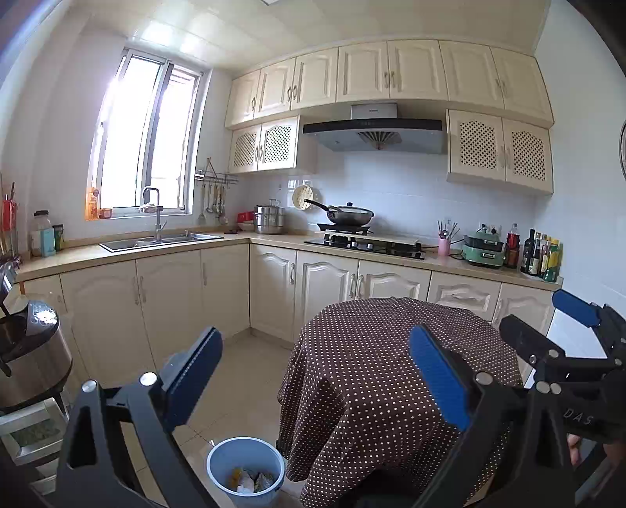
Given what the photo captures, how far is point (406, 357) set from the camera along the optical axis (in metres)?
0.45

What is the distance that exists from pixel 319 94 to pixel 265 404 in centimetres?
198.0

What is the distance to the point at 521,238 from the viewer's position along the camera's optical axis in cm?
126.5

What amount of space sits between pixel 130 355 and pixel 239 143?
1.92m

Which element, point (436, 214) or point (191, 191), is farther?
point (191, 191)

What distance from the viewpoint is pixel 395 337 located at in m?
0.54

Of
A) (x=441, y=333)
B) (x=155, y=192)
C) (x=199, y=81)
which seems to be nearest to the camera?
(x=441, y=333)

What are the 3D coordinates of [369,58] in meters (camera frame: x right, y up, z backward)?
(0.371, 1.382, -1.177)

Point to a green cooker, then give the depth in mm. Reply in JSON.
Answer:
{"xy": [483, 250], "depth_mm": 1080}

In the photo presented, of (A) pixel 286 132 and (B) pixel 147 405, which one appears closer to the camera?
(B) pixel 147 405

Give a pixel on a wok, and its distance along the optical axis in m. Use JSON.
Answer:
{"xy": [348, 217], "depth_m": 1.548}

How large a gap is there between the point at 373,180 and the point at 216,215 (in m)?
1.38

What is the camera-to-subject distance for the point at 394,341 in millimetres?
522

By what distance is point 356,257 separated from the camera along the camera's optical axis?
1.32 meters

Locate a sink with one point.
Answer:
[157, 240]

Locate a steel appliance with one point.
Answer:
[31, 352]

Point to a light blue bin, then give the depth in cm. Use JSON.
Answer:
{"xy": [243, 449], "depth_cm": 63.0}

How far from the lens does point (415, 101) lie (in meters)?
1.15

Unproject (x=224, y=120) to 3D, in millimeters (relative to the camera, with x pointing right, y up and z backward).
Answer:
(-842, 1314, -1861)

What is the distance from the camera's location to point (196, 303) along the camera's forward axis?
52.15 inches

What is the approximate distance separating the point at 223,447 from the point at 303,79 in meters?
2.18

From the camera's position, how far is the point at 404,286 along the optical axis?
1.22 metres

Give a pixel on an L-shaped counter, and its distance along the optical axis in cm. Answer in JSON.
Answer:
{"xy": [117, 254], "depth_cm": 85.7}
